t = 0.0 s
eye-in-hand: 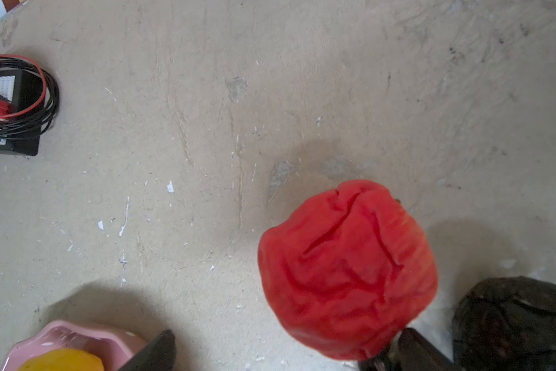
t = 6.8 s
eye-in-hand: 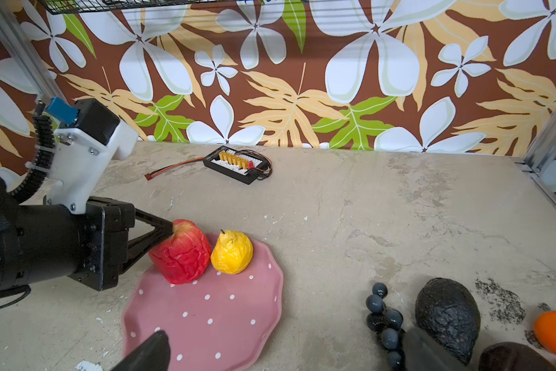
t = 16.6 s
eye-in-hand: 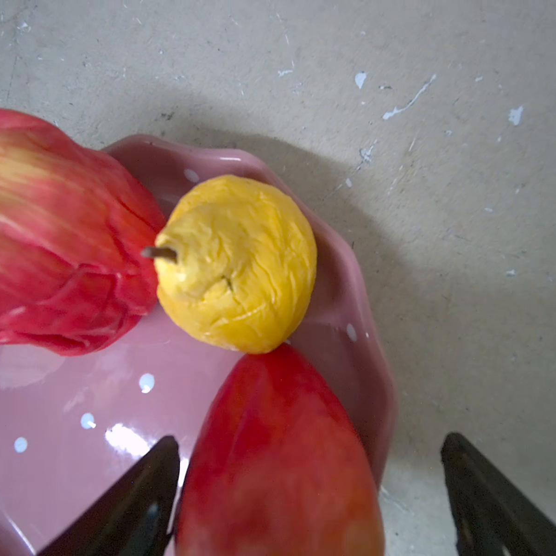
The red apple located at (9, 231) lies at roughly 2.9 inches from the camera.
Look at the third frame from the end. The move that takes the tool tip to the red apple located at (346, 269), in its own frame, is 0.9 inches right, 1.2 inches up and 0.2 inches forward.
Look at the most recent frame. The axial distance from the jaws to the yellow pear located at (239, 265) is 0.5 inches.
